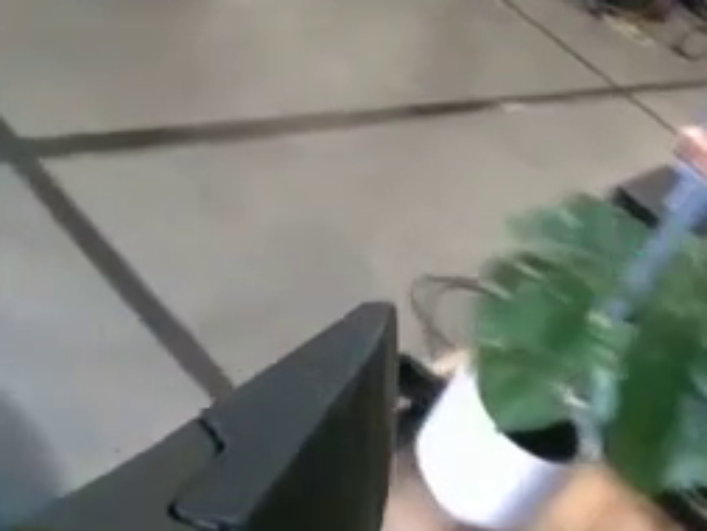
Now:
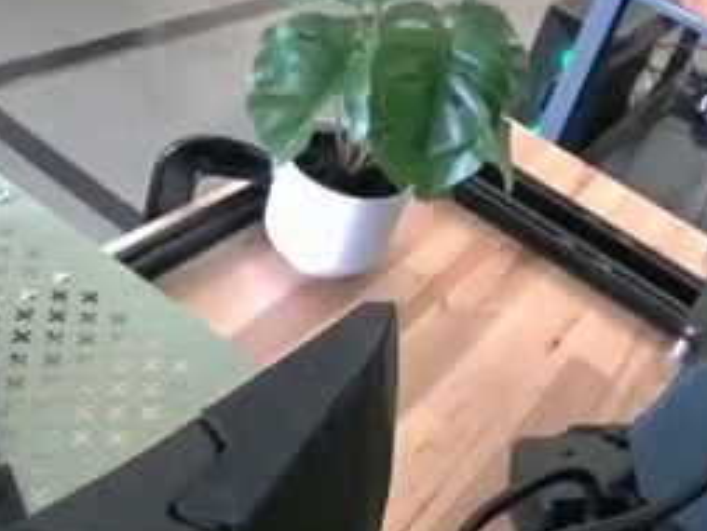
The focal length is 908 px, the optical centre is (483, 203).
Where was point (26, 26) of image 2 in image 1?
[96, 101]
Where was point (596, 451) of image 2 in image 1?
out of view
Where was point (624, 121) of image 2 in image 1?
hidden
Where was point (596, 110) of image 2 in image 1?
hidden
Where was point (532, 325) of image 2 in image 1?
out of view
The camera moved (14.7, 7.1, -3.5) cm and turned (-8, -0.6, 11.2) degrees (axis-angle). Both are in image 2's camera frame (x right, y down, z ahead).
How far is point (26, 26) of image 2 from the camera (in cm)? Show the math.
In image 1: (96, 101)
Lens distortion: small
Corrected for the turn = (96, 101) rotated by (8, 0.6, -11.2) degrees = (75, 50)
Disparity in x = 75 - 26 = 49 px
Pixels from centre = 75 - 483 = -408 px
Depth = (focal length × move right - pixels from centre × move ahead) / disparity = (908 × 14.7 - (-408) × (-3.5)) / 49 = (13347.6 - 1428) / 49 = 11919.6 / 49 = 243.3 cm
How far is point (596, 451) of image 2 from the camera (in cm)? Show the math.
In image 1: out of view, so can't triangulate
Estimated depth ≈ 37.7 cm
